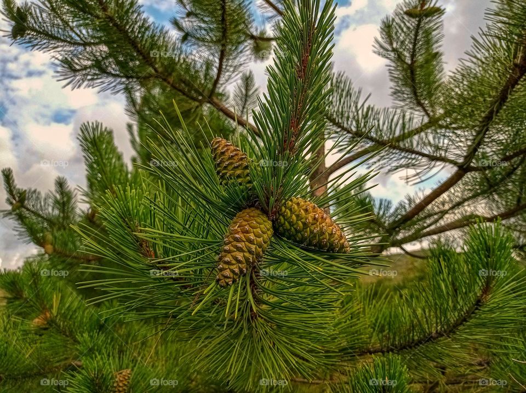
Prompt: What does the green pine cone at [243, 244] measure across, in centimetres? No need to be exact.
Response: around 4 cm

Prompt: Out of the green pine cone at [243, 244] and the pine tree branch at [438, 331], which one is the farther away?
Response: the pine tree branch

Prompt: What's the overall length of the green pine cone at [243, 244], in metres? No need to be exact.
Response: around 0.07 m

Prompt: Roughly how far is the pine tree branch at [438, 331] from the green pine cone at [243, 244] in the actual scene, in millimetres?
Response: around 380 mm

